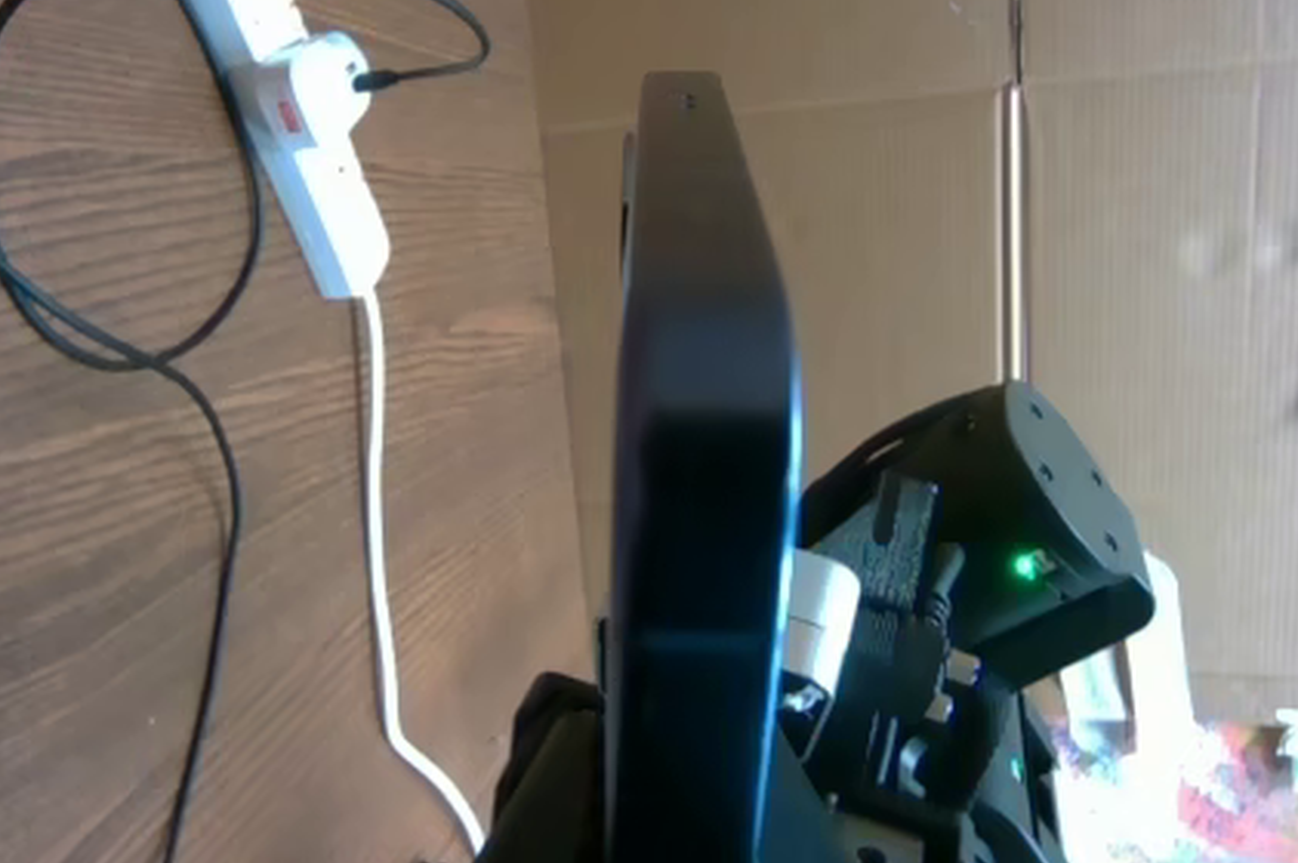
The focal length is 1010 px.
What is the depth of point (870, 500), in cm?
26.3
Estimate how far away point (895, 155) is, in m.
0.91
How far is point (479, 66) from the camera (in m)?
0.85
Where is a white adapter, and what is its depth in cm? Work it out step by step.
Pixel: (291, 69)
Edge pixels: (249, 133), (353, 88)
Size in the image = √((353 - 249)² + (133 - 88)²) = 113 px
Real size ≈ 6.2 cm
Depth = focal length × real size / size in the image = 1010 × 6.2 / 113 = 55.4 cm
